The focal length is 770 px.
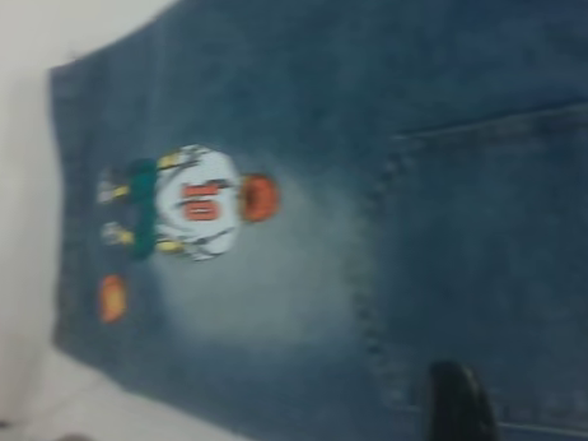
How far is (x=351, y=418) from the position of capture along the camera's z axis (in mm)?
356

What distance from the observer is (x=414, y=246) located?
33.2 cm

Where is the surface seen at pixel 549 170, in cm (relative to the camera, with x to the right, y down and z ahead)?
(9.5, -1.9, 28.7)

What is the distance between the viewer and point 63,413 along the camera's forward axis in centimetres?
53.8

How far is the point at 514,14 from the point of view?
29.2 cm

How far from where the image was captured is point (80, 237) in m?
0.513

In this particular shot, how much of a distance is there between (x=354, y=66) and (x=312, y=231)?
0.080 m

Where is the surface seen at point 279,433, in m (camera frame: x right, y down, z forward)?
(-0.007, 0.107, 0.391)

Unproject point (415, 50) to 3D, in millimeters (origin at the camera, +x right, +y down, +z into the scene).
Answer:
(51, -72, 326)

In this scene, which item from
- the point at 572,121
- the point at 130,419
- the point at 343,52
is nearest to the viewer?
the point at 572,121

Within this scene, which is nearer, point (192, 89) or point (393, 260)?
point (393, 260)

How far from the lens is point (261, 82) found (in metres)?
0.387

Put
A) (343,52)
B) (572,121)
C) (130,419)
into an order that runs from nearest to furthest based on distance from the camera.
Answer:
(572,121), (343,52), (130,419)

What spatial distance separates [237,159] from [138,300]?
117 millimetres

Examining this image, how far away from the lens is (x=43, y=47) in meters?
0.568

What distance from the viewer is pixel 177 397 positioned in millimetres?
447

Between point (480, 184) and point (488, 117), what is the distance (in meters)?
0.026

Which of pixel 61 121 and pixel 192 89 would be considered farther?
pixel 61 121

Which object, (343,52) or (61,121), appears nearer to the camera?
(343,52)

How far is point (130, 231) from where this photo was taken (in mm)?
466

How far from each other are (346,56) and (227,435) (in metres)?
0.212

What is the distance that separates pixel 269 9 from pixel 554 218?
17.8cm

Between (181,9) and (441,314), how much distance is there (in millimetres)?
234
